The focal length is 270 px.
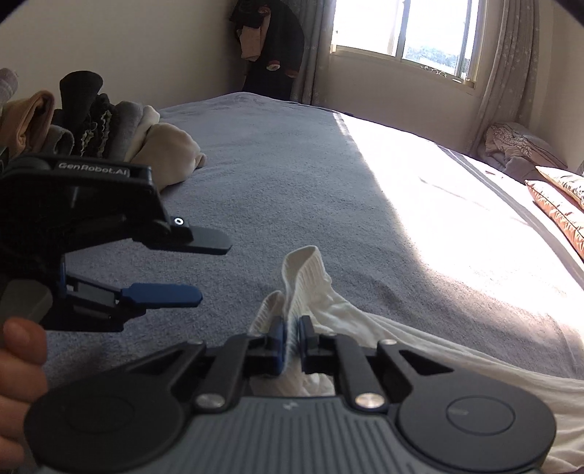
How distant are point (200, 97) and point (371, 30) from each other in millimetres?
1595

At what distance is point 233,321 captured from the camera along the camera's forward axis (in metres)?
0.214

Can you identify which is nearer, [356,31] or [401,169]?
[401,169]

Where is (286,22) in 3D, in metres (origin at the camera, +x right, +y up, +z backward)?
(-0.033, 1.854, -1.567)

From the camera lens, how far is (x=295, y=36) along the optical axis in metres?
1.654

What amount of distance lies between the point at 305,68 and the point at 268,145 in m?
1.811

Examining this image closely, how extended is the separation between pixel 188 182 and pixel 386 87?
2.165 metres

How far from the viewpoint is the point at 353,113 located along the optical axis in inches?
81.23

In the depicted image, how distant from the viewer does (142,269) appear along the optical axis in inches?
9.55

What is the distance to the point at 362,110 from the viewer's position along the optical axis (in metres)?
2.024

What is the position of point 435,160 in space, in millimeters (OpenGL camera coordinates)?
(510, 339, -820)

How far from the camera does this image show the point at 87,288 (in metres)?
0.136

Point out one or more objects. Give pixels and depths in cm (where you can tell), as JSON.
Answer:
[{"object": "grey bed", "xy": [274, 164], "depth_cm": 50.9}, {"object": "white garment", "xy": [350, 328]}]

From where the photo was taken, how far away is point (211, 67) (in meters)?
1.678

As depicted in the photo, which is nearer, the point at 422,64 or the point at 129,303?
the point at 129,303

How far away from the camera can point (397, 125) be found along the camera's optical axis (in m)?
1.988

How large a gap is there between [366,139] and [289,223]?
0.678 meters

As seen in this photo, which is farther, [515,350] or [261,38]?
[261,38]
